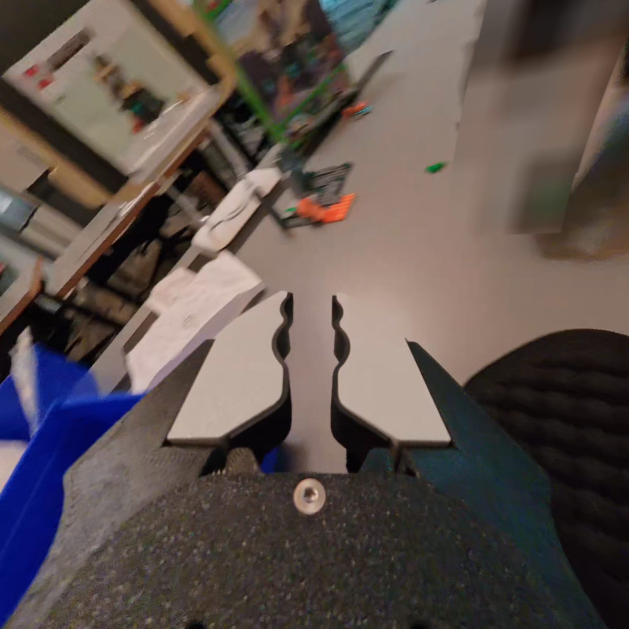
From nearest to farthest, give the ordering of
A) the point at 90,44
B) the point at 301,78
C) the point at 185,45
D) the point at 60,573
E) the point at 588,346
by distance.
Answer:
the point at 60,573, the point at 588,346, the point at 90,44, the point at 185,45, the point at 301,78

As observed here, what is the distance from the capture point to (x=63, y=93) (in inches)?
15.56

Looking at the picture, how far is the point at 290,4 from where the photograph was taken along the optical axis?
17.83 inches

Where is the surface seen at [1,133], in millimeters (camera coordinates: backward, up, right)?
(-3841, 2634, -4560)

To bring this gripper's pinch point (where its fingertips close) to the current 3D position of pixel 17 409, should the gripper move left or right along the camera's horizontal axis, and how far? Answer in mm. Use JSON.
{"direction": "left", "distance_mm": 559}

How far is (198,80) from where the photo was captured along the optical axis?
0.455 metres

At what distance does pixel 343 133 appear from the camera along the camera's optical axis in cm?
51.2

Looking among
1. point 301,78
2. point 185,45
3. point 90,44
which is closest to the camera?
point 90,44

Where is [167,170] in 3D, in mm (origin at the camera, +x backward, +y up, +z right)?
(-1428, 779, -797)

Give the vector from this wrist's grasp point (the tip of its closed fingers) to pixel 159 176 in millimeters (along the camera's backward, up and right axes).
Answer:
(-347, 247, -287)

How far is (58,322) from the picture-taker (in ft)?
4.763

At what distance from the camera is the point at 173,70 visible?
0.441 metres

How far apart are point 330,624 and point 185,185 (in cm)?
187.4

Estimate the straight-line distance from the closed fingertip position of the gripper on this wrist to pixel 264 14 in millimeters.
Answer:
590

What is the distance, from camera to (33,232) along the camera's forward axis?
10.785 feet

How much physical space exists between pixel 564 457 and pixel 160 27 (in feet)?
2.384

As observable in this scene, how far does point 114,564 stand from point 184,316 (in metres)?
0.457

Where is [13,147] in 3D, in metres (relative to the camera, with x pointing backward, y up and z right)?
(-4.024, 2.540, -4.594)

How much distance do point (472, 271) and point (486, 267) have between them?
0.011 m

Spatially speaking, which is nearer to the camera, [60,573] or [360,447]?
[60,573]

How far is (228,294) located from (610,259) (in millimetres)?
430

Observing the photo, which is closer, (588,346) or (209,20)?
(588,346)

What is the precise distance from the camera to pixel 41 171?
430.9 cm

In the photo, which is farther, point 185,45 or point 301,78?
point 301,78

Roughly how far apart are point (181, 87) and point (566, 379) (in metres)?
0.638

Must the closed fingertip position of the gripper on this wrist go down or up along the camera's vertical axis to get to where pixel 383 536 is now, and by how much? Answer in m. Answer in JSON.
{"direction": "down", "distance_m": 0.047}

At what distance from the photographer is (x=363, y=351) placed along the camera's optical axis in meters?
0.090
